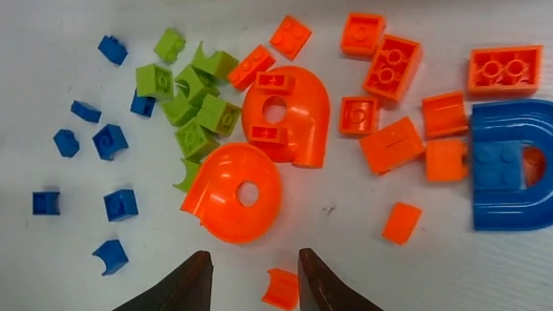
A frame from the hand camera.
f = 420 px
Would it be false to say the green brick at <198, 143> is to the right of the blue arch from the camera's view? Yes
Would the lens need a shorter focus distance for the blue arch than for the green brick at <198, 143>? Yes
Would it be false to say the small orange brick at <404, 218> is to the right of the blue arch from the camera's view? Yes
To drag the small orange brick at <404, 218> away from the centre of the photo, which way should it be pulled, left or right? Right
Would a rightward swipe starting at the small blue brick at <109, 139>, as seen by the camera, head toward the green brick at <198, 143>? Yes
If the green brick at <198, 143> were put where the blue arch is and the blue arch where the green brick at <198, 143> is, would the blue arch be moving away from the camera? Yes
